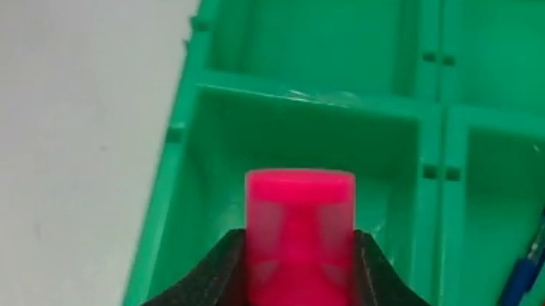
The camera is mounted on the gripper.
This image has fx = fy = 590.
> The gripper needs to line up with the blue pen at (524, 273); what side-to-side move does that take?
0.111 m right.
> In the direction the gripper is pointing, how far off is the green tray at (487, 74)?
0.207 m.
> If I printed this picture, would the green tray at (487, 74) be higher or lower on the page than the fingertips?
Higher.
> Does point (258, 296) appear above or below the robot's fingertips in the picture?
Below.
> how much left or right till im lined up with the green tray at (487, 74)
0.109 m right.
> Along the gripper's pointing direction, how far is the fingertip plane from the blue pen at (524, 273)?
0.076 m.
